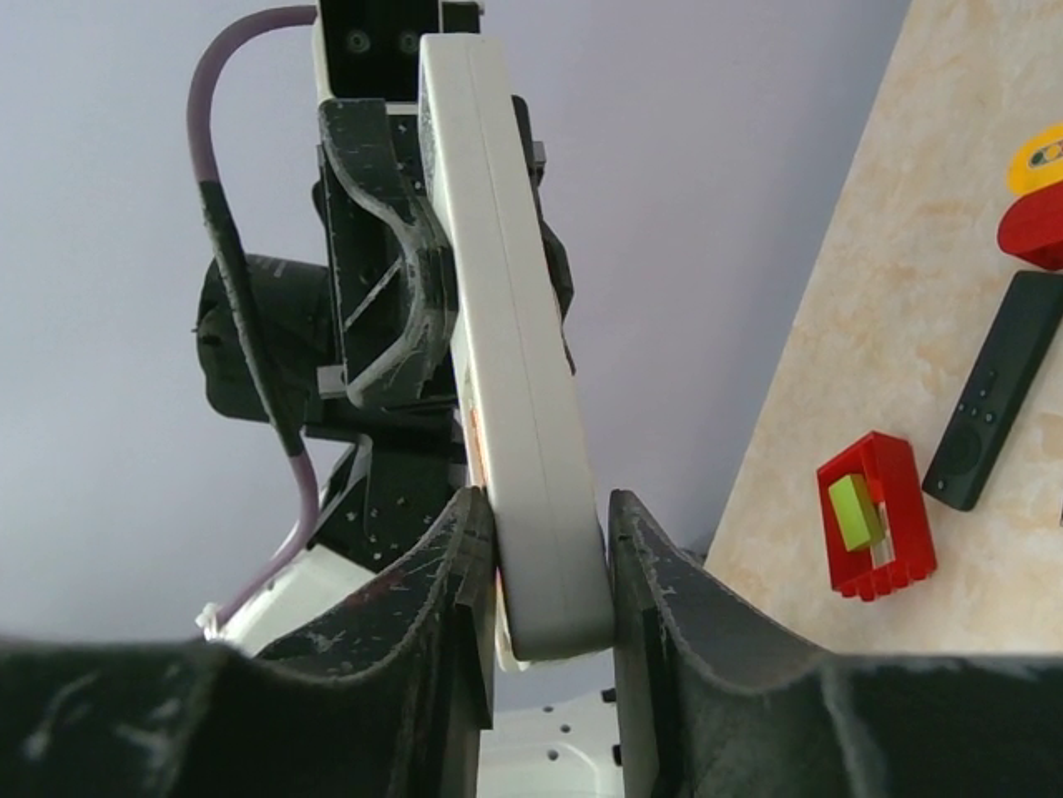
Question: Check whether the black remote at [1000, 391] measures more than 8.6 centimeters from side to side.
(A) Yes
(B) No
Answer: B

Question: Can you tell me which is farther away, the white remote at [522, 383] or the black remote at [1000, 391]?
(A) the white remote
(B) the black remote
Answer: B

Question: Along the viewing direction, how far away is the bench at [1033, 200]?
(A) 41.6 centimeters
(B) 19.4 centimeters
Answer: A

Question: I'm curious how long the black remote at [1000, 391] is.
(A) 14.9 centimeters
(B) 7.1 centimeters
Answer: A

Question: How far does the black remote at [1000, 391] sit from the bench?
(A) 11.3 centimeters
(B) 48.1 centimeters
(C) 5.5 centimeters
(D) 23.3 centimeters
Answer: A

